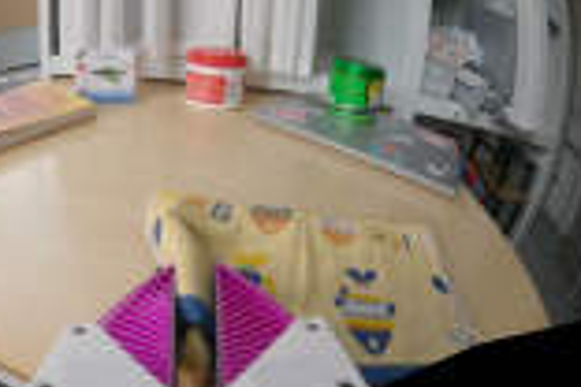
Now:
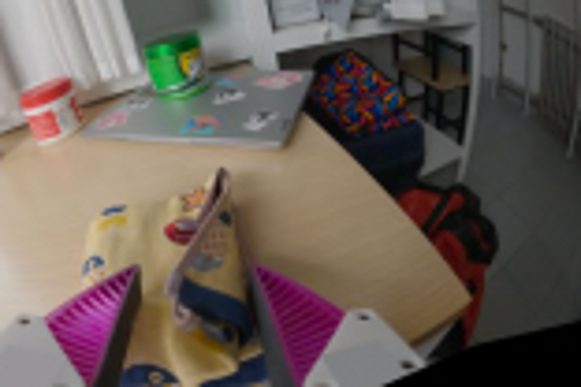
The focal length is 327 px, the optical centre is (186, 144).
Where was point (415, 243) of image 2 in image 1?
[531, 291]
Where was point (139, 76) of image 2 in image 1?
[306, 82]
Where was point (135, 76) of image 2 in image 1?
[303, 80]
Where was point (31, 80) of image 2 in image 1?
[194, 38]
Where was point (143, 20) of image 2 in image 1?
hidden
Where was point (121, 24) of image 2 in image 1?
[309, 26]
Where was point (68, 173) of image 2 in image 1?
[246, 148]
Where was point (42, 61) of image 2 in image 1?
[213, 26]
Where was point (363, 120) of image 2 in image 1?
hidden
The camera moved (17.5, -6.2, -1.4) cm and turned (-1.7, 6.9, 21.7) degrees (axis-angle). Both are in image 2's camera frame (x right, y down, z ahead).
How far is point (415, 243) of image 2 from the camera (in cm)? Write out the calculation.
Same point in image 1: (531, 291)
Lens distortion: too large to triangulate
Depth: about 18.0 cm
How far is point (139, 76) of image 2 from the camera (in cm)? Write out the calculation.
Same point in image 1: (306, 82)
Lens distortion: too large to triangulate
Depth: about 61.3 cm
